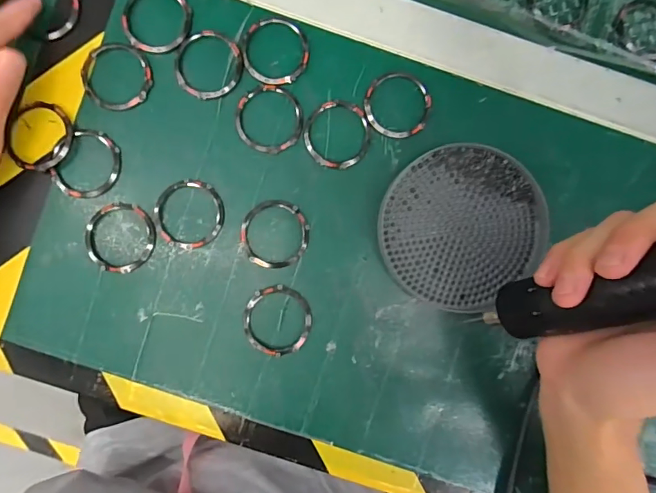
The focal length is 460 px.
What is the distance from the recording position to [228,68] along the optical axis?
0.321 m

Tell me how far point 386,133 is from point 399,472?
0.242m

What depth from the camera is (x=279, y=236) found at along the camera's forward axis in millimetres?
324

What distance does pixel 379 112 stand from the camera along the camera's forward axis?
329mm

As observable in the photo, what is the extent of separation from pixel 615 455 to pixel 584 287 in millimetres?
91

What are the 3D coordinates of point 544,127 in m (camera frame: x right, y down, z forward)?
(0.159, -0.088, 0.341)

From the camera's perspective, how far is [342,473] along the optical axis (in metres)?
0.324

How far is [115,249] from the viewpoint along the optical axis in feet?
1.038

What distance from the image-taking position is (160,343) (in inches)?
12.59

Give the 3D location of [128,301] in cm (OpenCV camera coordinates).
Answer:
(-14.0, 3.8, 31.7)

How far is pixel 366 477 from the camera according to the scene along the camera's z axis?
0.326 metres

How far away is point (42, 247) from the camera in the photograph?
31.3 cm

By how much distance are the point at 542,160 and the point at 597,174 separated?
0.039 metres

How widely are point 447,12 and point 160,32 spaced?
0.207 metres

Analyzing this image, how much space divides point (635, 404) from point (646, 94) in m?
0.242

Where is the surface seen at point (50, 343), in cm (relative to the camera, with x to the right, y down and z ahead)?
(-19.3, 6.8, 31.2)

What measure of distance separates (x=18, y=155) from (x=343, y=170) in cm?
22.6

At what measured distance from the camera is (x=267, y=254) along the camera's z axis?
12.76 inches
